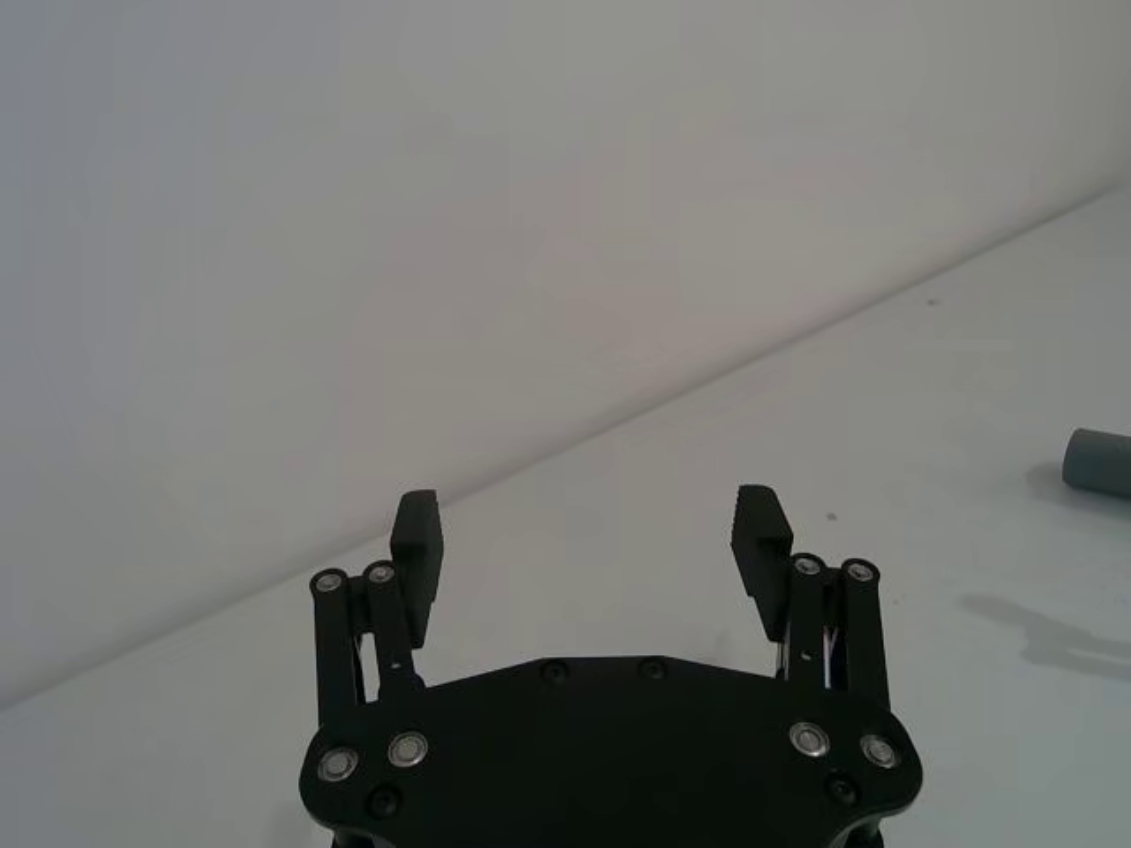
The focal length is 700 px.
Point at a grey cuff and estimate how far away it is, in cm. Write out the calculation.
Pixel: (1098, 463)
Endpoints: (1094, 491), (1104, 432)
Apparent span = sqrt((1104 - 1094)^2 + (491 - 432)^2) = 60 px
Real span ≈ 3.0 cm
Distance = focal length * real span / apparent span = 700 * 3.0 / 60 = 35.0 cm
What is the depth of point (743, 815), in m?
0.092
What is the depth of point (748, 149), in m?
0.492
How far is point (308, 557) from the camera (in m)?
0.453
